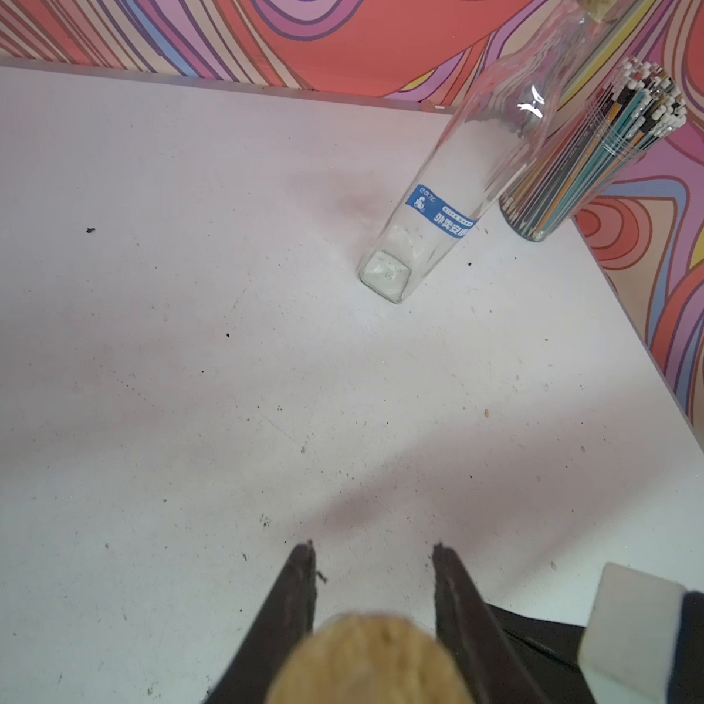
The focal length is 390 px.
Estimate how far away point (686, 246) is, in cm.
54.7
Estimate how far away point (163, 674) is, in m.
0.22
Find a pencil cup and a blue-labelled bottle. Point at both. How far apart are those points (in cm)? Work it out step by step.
Pencil cup: at (588, 145), depth ≈ 42.5 cm
Blue-labelled bottle: at (436, 224), depth ≈ 29.6 cm
Offset in the image plane ≈ 21.9 cm
Depth offset = 42.5 − 29.6 = 12.9 cm
Total distance = √(offset in the image plane² + depth offset²) = √(21.9² + 12.9²) = 25.4 cm
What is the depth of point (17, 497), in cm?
22.3
